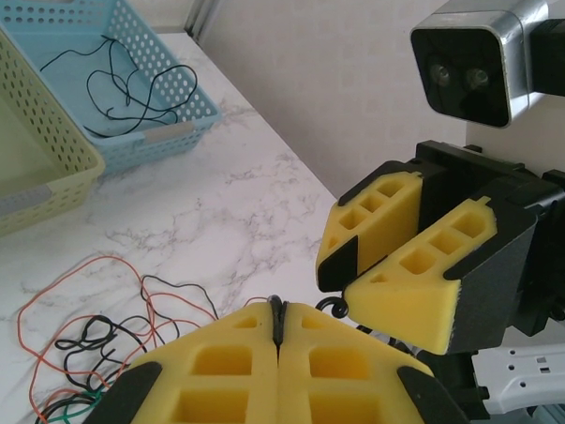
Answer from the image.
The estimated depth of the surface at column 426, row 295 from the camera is 121 mm.
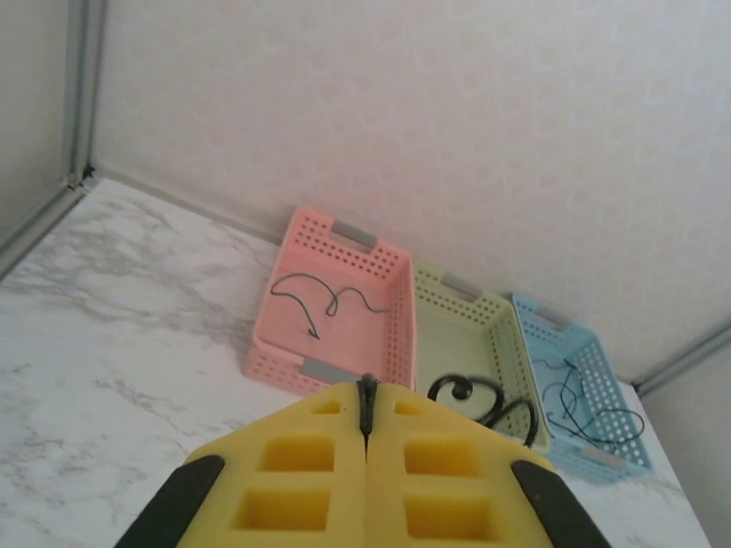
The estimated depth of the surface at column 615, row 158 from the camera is 652 mm.
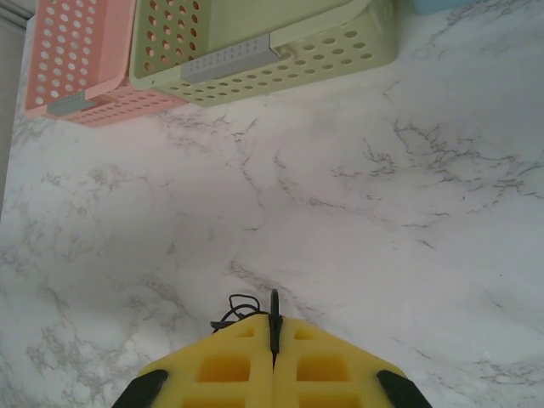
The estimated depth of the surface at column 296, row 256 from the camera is 270 mm.
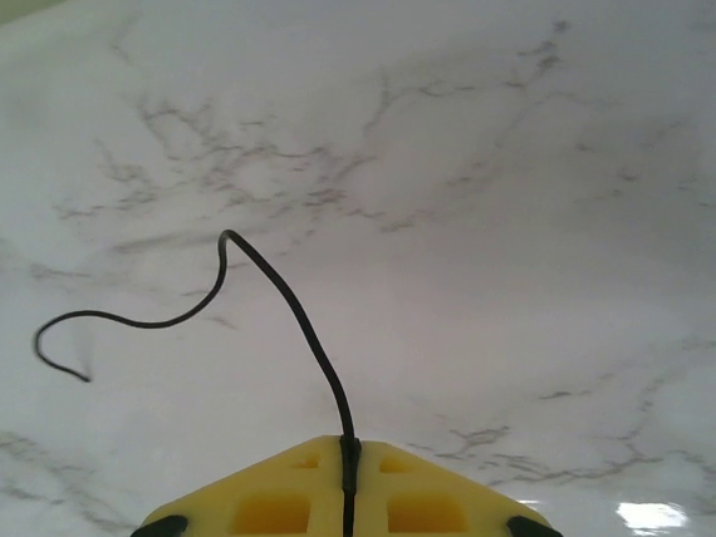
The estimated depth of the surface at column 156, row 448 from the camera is 190 mm.
